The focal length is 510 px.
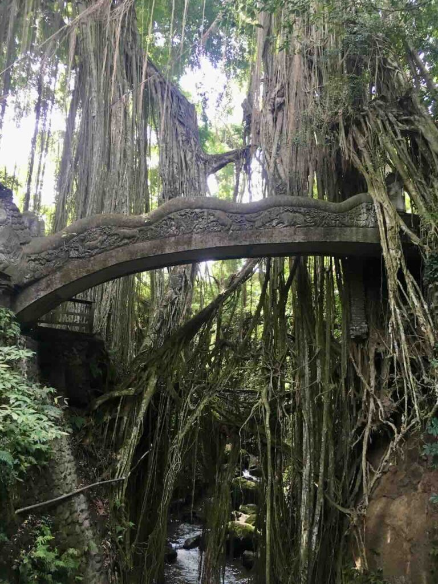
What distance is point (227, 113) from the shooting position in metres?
6.91

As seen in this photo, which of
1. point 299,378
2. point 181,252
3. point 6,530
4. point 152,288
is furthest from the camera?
point 152,288

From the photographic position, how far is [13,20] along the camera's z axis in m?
5.64

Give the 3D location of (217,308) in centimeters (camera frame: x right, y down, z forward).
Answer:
(-2, 17, 540)

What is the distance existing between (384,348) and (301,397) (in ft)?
2.81

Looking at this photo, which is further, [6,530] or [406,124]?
[406,124]

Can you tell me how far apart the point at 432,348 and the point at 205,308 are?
93.9 inches

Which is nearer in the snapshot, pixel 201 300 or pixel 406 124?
pixel 406 124

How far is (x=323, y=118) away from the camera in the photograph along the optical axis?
15.3ft

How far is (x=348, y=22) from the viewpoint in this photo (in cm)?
469

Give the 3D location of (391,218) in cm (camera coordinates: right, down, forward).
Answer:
(132, -57, 392)

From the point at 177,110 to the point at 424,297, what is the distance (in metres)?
4.28

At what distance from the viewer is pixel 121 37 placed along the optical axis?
6.16m

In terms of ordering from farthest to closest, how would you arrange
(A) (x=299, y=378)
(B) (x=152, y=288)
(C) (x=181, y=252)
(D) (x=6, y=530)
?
(B) (x=152, y=288)
(A) (x=299, y=378)
(C) (x=181, y=252)
(D) (x=6, y=530)

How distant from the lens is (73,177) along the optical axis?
5988mm

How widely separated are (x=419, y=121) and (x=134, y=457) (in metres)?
4.03

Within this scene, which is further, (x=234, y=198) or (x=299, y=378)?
(x=234, y=198)

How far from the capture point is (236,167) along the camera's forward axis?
700cm

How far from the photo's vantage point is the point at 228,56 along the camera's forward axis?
22.5 feet

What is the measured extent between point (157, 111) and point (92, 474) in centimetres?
457

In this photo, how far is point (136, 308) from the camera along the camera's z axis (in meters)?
6.55

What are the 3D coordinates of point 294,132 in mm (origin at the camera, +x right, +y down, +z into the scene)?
(764, -1611, 5168)

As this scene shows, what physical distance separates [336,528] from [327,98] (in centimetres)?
377
